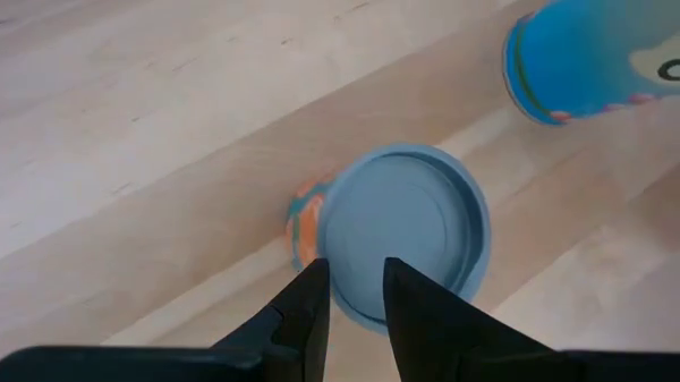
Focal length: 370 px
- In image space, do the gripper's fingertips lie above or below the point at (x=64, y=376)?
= above
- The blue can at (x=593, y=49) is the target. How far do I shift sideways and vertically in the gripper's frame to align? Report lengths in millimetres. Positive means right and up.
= [108, 66]
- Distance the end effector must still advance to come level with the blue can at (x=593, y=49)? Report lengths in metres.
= 0.075
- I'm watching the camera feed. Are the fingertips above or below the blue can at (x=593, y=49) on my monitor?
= below
